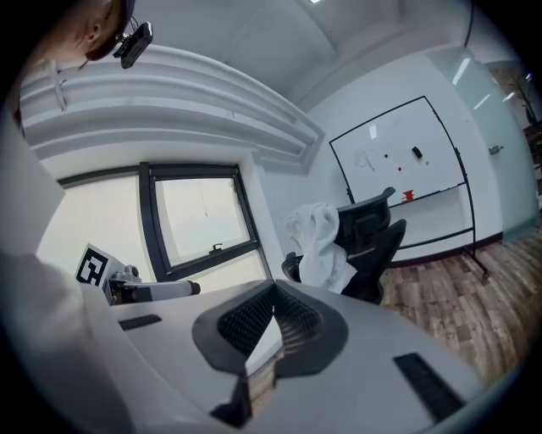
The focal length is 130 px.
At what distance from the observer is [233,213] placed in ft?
4.11

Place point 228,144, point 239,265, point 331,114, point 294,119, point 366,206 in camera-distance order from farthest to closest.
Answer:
point 294,119, point 331,114, point 239,265, point 228,144, point 366,206

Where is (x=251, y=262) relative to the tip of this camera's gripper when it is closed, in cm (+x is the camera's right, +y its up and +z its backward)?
(-21.2, -40.8, -113.8)

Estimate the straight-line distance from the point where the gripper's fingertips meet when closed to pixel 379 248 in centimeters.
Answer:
47.2

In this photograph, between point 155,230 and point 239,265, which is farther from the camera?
point 239,265

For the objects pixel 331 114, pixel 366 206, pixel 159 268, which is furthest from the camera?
pixel 331 114

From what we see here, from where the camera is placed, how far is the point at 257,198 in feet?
3.93

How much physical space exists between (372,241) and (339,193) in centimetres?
145.4

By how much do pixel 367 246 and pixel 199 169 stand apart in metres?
1.30

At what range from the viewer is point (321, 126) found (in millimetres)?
1536

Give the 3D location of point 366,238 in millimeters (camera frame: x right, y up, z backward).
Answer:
(242, -56, -287)

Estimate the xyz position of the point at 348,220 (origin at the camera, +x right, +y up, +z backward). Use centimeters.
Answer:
(19.2, -1.0, -29.9)

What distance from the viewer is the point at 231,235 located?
118.8 cm

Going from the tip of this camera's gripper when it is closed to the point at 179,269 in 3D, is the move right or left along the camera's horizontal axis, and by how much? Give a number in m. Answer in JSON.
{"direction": "left", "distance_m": 0.675}

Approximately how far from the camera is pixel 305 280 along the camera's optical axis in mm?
287

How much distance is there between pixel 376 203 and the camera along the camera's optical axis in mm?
262

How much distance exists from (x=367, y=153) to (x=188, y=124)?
1.66 meters

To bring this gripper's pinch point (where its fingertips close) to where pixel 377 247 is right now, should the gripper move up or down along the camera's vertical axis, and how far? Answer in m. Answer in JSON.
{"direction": "down", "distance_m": 0.051}

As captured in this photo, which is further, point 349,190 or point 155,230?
point 349,190

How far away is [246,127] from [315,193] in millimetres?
1258

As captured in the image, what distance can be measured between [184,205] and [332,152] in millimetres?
1822

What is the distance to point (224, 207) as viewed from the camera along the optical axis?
1.20m

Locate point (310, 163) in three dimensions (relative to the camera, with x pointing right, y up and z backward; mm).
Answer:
(552, 807, -1785)

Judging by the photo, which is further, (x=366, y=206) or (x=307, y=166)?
(x=307, y=166)

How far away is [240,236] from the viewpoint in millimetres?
1253

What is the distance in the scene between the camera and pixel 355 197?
120.5cm

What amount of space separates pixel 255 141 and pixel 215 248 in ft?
3.96
